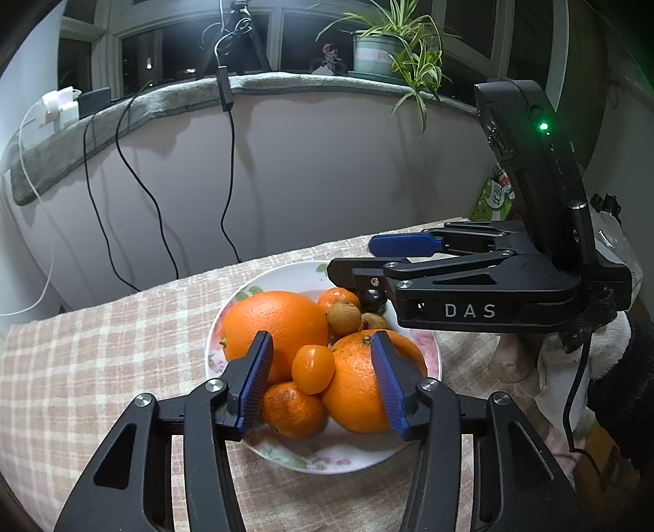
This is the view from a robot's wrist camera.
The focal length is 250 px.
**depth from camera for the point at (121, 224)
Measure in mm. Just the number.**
321

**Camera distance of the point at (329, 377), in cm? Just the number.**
13.3

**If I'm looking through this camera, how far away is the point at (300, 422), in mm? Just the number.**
123

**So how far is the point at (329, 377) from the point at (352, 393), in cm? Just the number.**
1.6

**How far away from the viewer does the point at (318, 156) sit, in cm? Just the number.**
40.6

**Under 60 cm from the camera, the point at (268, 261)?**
yes

